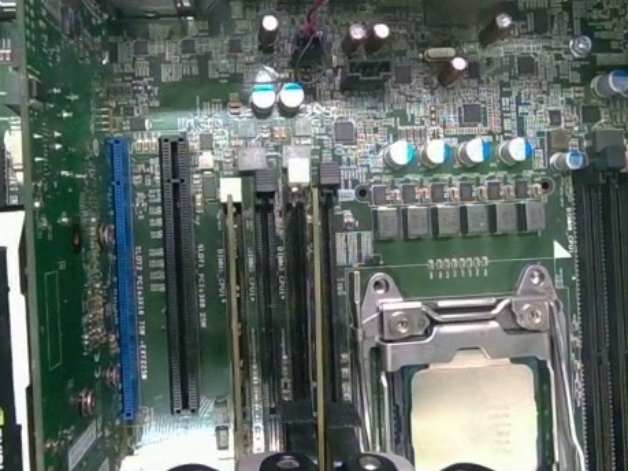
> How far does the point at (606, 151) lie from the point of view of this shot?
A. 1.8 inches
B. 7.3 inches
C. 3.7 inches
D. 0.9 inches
B.
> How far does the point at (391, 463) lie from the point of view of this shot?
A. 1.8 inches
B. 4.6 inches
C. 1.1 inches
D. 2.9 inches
B.
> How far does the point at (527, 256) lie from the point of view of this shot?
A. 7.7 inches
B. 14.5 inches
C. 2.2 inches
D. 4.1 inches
A.
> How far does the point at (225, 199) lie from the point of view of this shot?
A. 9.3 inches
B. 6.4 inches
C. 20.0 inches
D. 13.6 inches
B.
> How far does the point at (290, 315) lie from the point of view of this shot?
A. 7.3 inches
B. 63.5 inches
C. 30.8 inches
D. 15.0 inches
A.
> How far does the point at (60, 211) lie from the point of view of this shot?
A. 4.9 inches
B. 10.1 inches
A.
